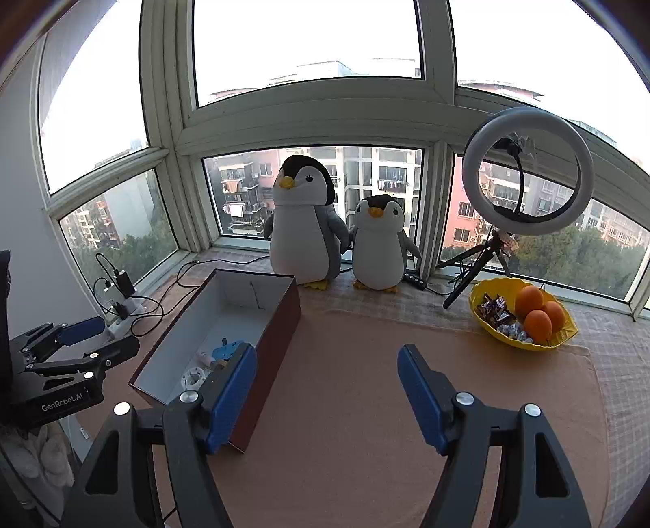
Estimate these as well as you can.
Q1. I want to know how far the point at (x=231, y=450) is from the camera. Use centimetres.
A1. 29.8

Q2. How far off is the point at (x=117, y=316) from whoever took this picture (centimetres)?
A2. 50.8

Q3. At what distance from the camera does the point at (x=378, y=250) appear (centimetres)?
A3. 51.7

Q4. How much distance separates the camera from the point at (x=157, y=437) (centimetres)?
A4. 6.0

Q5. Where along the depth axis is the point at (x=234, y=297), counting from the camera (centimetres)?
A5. 54.5

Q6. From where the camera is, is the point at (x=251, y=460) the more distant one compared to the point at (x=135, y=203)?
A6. no

